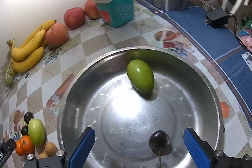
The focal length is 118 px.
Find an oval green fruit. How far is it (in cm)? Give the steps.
Pixel: (140, 76)
Endpoints: (130, 82), (152, 71)
Span in the image = sqrt((152 - 130)**2 + (82 - 71)**2) = 25 px
Actual span ~ 3.5 cm
Depth = focal length * actual span / span in the image = 118 * 3.5 / 25 = 16.5 cm
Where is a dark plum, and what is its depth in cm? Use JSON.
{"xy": [159, 141], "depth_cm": 13.6}
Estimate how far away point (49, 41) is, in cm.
22.5
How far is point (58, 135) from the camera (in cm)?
13.4
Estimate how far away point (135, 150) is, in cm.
15.2
